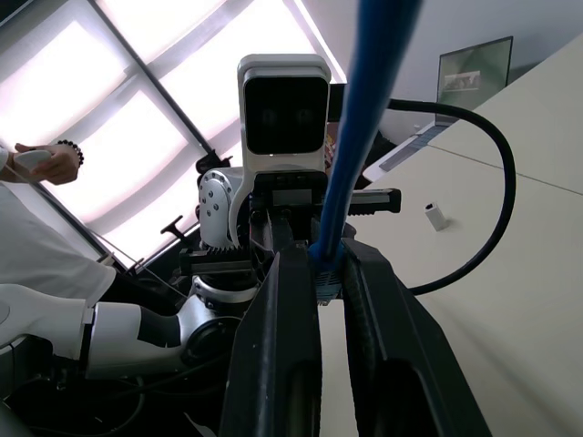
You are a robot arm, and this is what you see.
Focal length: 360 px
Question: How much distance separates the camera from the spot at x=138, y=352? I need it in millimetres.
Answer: 314 mm.

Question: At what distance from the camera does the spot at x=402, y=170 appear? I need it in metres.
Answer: 0.715 m.

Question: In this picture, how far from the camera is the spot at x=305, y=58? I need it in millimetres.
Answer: 174 mm.

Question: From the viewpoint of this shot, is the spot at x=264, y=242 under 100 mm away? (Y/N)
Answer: N.

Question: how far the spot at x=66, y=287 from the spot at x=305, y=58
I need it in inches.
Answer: 42.5 in.

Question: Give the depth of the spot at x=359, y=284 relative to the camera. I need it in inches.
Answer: 2.9 in.

